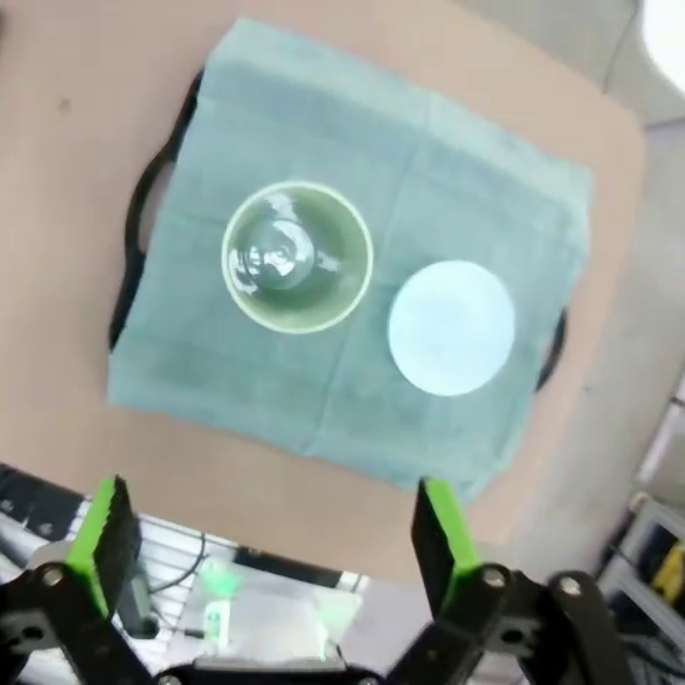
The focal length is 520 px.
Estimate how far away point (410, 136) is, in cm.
42.4
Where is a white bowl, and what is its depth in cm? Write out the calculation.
Location: (453, 310)
Opposite edges: (451, 261), (451, 396)
Span in the image = 396 - 261 = 135 px
Physical span ≈ 11.5 cm
Depth = focal length × physical span / span in the image = 520 × 11.5 / 135 = 44.3 cm
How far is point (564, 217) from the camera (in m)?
0.437
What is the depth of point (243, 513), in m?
0.508
